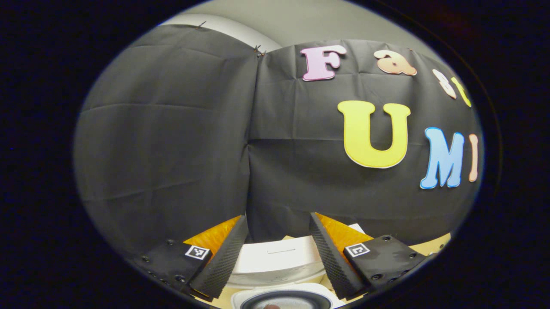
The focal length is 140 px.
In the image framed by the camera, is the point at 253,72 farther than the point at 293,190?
Yes

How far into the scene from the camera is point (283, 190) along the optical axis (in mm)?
694

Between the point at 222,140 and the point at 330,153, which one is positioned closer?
the point at 330,153

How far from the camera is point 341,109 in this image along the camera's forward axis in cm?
52.2

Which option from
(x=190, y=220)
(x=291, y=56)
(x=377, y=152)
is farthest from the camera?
(x=291, y=56)

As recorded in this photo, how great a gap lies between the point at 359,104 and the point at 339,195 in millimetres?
472

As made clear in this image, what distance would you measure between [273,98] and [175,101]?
20.34 inches

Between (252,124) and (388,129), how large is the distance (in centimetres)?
71.9

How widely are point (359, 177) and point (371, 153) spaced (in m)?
0.130

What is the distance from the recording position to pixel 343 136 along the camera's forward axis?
1.784 ft

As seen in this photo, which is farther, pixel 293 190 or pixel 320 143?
pixel 293 190

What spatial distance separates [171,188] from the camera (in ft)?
1.536

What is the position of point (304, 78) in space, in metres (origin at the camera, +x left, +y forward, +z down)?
(-0.145, 0.596, -0.458)

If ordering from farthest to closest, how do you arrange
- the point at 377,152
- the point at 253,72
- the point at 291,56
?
the point at 253,72 → the point at 291,56 → the point at 377,152

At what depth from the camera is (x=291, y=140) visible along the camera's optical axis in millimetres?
665

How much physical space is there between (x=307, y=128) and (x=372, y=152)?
1.070 feet

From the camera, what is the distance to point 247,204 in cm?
84.0

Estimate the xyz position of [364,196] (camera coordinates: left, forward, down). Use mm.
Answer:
(-395, 500, 206)

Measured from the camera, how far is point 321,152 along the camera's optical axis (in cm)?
59.4

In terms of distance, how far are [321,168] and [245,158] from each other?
1.435 ft

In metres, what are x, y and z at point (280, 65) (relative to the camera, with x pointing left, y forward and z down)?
(-0.025, 0.652, -0.614)

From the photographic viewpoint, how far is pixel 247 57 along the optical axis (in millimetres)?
673

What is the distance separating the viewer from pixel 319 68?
54.5 cm
